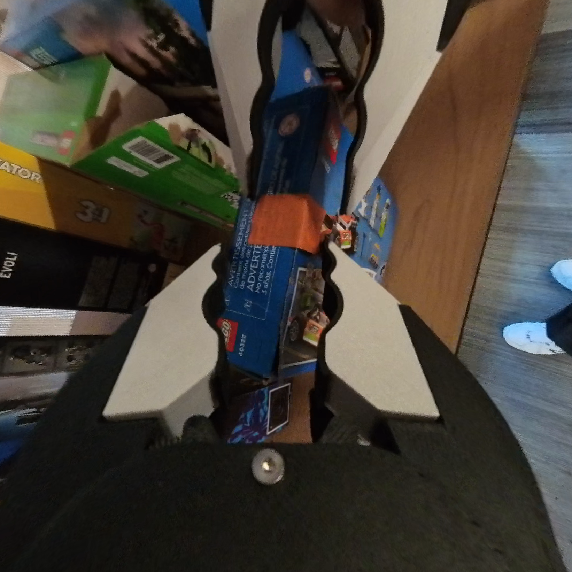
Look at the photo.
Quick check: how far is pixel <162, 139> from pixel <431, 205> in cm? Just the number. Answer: 22.6
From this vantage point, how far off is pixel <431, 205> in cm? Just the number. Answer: 25.2
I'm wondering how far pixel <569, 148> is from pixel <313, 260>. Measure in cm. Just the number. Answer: 156.6
